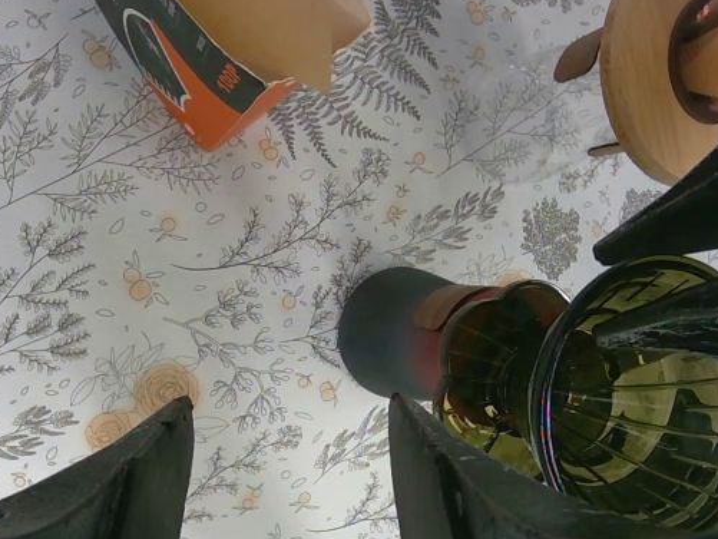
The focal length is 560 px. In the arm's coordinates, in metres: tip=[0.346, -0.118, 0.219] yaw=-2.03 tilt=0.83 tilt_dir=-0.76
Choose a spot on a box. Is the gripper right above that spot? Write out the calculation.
Box: at (222, 55)
Spot straight below the gripper: (188, 341)
Gap right in the image: about -0.002 m
Gap up in the image: about 0.121 m
Image right, in the arm's axes = (cos(yaw), sin(yaw)) = (cos(-2.03), sin(-2.03)) = (-0.443, -0.896)
Image up, in the arm's axes = (-sin(yaw), cos(yaw)) = (0.896, -0.443)
Move = gap right * image right + gap up * image up = -0.002 * (-0.443, -0.896) + 0.121 * (0.896, -0.443) = (0.109, -0.052) m
Goal = tip + move = (0.346, -0.118) + (0.109, -0.052) = (0.455, -0.170) m
Distance to move = sqrt(0.109^2 + (-0.052)^2) = 0.121 m
Lined up (within 0.02 m)? 0.121 >= 0.02, so no
